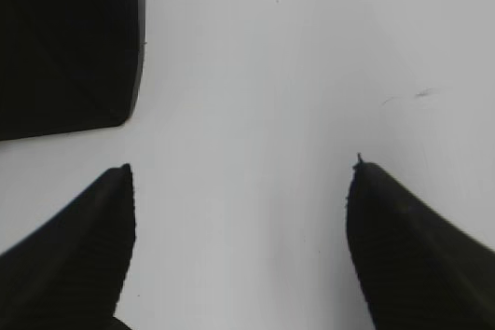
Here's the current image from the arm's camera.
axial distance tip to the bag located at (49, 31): 18.9 centimeters
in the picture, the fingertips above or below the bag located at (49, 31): Below
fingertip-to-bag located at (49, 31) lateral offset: Left: 11.8 centimeters
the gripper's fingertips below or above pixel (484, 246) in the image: Above
